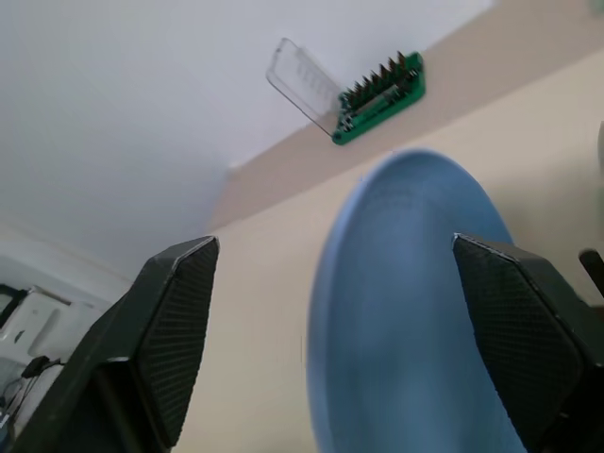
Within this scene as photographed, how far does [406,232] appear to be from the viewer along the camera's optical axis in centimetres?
17.6

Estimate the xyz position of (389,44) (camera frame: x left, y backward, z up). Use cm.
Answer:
(-14.5, -58.7, 28.7)

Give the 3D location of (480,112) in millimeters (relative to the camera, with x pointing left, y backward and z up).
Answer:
(-189, -382, 117)

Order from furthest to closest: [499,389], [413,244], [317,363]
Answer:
[413,244] → [317,363] → [499,389]

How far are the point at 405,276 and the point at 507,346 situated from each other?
91 millimetres

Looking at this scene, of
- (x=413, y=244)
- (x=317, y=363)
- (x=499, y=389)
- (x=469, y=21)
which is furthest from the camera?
(x=469, y=21)

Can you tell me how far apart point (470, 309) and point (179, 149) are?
85.3 centimetres

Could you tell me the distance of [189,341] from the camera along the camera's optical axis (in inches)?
3.01

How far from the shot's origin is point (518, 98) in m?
0.354

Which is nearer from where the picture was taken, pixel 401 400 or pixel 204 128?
pixel 401 400

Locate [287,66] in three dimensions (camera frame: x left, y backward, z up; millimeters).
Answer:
(17, -613, 263)

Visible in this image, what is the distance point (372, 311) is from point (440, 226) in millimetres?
74

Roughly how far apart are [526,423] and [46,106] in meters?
1.008

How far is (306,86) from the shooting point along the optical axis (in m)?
0.632

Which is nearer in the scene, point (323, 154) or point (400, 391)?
point (400, 391)

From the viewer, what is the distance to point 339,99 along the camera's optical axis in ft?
2.123

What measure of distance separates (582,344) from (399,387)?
0.306ft

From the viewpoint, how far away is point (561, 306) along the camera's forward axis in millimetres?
63

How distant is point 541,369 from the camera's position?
65mm

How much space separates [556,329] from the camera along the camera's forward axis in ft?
0.202

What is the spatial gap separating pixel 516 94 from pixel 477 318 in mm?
351

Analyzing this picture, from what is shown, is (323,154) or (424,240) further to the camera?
(323,154)

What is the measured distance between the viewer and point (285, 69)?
61.2cm
